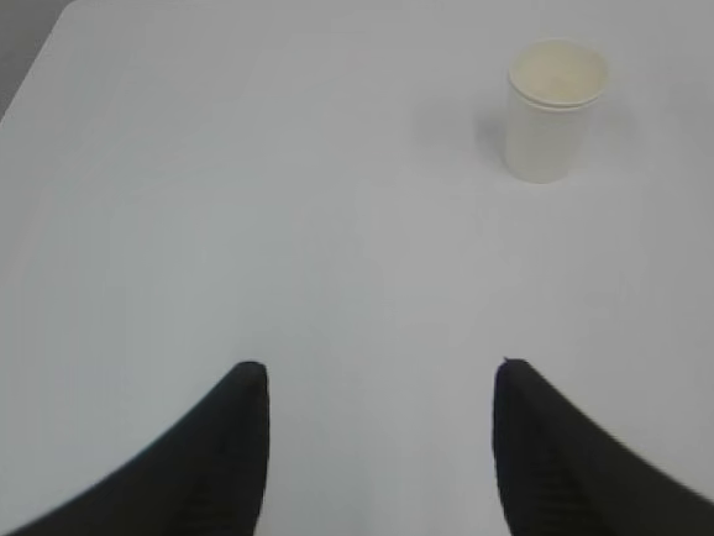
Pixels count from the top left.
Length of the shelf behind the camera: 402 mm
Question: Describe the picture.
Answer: A pale cream cup-like object stands on a plain light grey surface, with two dark gripper fingers at the bottom of the view.

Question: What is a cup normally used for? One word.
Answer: Drinking

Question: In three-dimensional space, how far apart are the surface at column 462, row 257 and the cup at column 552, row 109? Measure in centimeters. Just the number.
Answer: 11.6

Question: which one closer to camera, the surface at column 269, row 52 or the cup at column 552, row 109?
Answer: cup at column 552, row 109

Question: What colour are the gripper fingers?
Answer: Black

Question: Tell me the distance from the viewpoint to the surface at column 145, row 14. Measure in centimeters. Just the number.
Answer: 64.2

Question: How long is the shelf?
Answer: 402 mm

